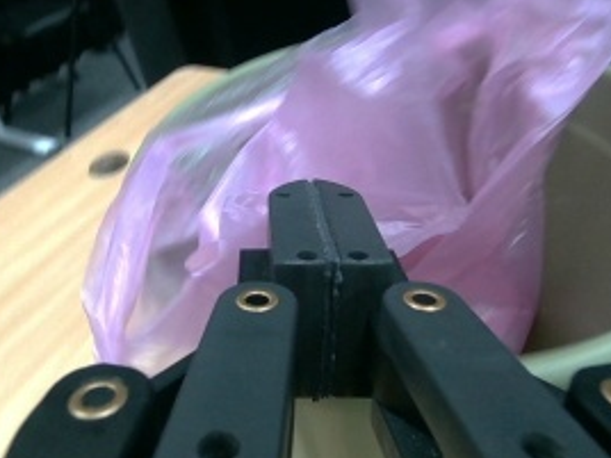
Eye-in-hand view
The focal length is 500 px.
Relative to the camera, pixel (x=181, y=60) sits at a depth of 159.0 cm.
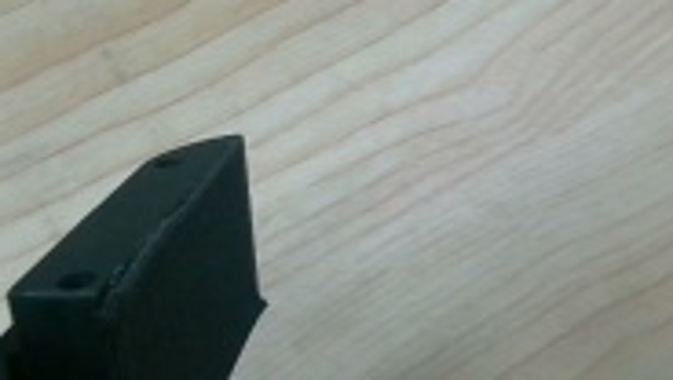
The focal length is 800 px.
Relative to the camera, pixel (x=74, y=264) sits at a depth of 7.4 cm.
